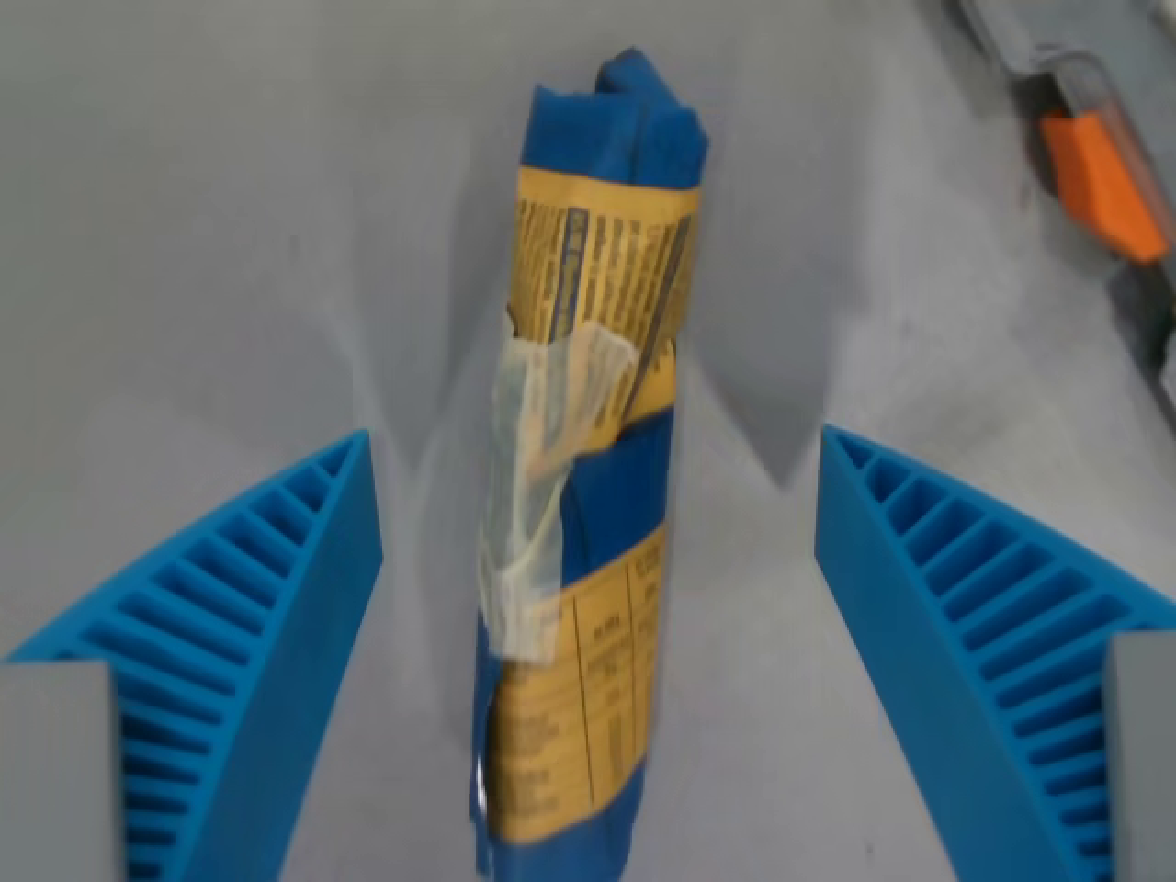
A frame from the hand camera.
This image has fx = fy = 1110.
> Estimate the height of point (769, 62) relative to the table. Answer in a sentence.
It's 0 cm up.
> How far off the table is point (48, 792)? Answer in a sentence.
It's 13 cm up.
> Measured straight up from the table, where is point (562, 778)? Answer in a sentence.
Its height is 3 cm.
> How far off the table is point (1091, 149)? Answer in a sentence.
Its height is 2 cm.
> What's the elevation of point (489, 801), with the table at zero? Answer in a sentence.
Its height is 3 cm.
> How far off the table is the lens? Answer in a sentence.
The camera is at 20 cm.
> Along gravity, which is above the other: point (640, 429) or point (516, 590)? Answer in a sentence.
It's point (516, 590).
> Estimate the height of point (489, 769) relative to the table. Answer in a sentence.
It's 3 cm up.
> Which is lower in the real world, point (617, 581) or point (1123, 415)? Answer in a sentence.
Point (1123, 415) is lower.
